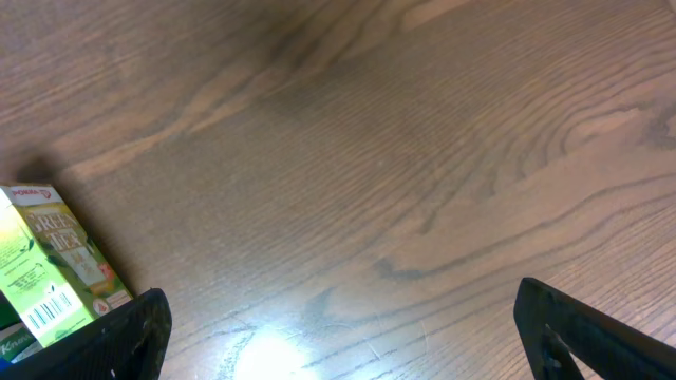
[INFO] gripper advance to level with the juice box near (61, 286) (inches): 4
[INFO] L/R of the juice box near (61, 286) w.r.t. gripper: left
